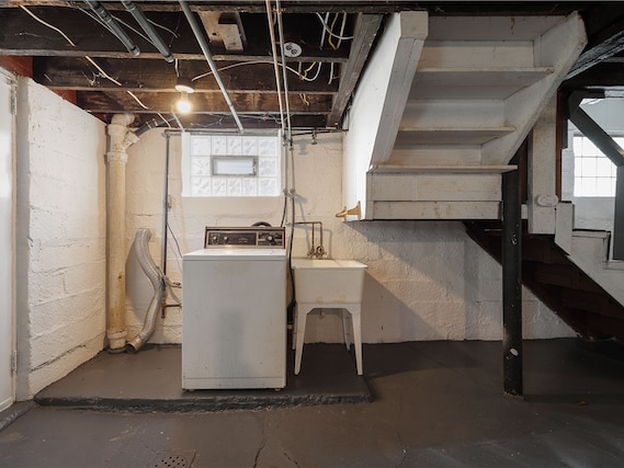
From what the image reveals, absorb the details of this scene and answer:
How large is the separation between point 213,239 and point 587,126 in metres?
2.62

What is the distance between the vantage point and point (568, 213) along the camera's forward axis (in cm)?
179

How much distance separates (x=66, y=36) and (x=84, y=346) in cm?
200

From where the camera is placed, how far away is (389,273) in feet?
8.40

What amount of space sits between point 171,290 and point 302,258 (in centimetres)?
118

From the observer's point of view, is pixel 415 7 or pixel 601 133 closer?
pixel 415 7

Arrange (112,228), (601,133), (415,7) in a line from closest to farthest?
(415,7)
(601,133)
(112,228)

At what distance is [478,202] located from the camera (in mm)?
1735

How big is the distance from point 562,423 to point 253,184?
8.49 ft

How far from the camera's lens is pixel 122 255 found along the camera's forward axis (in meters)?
2.26

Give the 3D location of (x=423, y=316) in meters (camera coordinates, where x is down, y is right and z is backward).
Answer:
(0.74, 0.99, -2.59)

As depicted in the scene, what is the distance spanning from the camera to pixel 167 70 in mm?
1765

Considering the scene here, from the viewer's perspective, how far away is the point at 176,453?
4.25ft

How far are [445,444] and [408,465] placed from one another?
25 cm

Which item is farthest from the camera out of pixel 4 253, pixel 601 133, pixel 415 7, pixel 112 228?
pixel 112 228

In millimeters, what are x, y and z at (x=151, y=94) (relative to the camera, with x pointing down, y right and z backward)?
(-1070, -1234, -2111)

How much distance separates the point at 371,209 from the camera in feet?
5.47

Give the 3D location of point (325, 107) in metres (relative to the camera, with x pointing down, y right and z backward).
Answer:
(-0.99, 0.10, -2.23)

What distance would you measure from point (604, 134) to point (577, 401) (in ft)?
5.39

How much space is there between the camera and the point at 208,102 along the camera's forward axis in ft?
6.97

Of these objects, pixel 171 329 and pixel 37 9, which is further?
pixel 171 329

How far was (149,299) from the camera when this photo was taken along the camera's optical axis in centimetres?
239

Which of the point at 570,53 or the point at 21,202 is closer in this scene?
the point at 570,53
